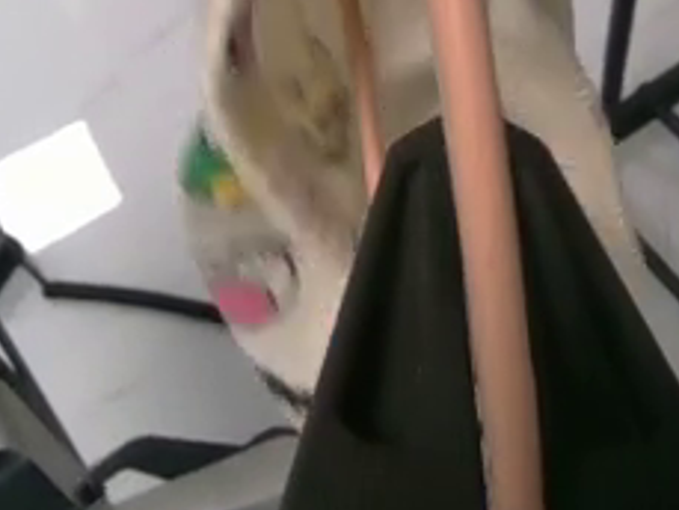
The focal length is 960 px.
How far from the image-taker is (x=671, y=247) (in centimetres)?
111.2

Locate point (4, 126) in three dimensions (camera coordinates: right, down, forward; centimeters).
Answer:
(-45.3, -17.7, 130.9)

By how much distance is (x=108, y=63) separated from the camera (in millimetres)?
1323

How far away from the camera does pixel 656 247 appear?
1.117 m

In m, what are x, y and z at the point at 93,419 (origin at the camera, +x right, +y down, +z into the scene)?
(-0.278, 0.185, 1.123)

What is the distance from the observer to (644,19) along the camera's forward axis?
124.1cm

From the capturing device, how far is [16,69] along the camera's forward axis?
1346 mm

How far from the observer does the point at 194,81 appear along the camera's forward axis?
4.243 feet

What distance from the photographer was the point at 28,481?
413mm

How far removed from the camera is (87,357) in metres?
1.156

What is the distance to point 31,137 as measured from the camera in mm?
1295
